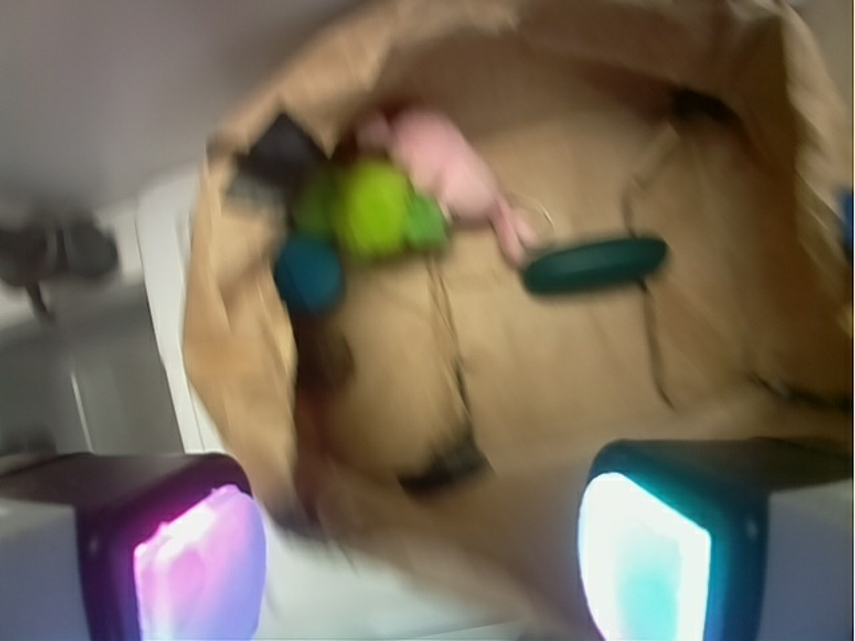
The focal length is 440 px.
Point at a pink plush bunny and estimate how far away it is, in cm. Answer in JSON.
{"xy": [448, 166], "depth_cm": 20.0}
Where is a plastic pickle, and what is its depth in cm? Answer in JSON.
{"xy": [595, 265], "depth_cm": 20.8}
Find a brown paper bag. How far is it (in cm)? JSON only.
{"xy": [748, 200], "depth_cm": 21.5}
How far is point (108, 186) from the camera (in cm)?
24.8
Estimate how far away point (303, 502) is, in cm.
12.9
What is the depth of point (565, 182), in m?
0.235
